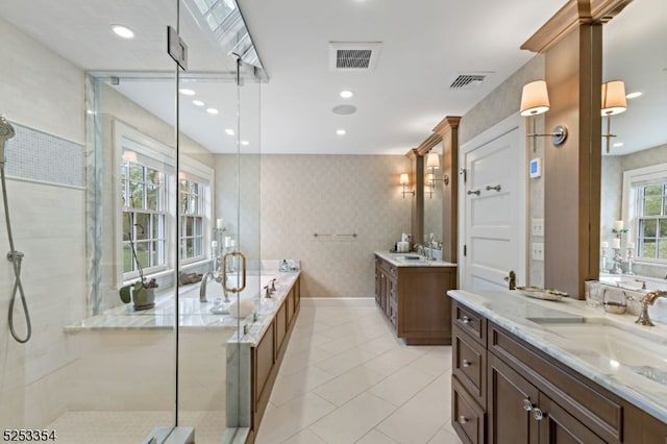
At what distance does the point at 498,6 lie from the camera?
1.67 meters

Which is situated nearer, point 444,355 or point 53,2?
point 53,2

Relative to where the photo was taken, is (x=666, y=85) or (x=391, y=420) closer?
(x=666, y=85)

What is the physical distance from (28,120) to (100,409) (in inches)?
60.6

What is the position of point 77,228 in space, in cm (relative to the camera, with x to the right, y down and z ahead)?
(-142, 4, 167)

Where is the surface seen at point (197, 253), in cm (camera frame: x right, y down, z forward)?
(-86, 20, 190)

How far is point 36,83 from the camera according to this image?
136 centimetres

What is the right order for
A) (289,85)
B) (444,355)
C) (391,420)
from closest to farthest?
(391,420)
(289,85)
(444,355)

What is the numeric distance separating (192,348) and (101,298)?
2.17 feet

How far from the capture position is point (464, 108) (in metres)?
3.15

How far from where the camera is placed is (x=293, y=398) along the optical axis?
7.59ft

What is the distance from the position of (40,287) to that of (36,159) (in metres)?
0.61

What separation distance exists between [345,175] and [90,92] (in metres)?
3.71

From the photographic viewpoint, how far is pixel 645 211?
1.35 m

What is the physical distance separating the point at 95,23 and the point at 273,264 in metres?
3.88

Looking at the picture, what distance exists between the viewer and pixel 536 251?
2.13 meters

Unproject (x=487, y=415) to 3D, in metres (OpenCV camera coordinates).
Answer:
(0.73, 0.92, 1.43)

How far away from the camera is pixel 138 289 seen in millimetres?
1937

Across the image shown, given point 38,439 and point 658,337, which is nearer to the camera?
point 658,337

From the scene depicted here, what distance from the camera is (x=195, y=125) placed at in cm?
201

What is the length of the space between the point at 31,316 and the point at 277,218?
3.71m

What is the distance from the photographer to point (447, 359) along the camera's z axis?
120 inches

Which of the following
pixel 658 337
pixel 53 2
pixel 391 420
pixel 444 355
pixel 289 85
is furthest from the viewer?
pixel 444 355
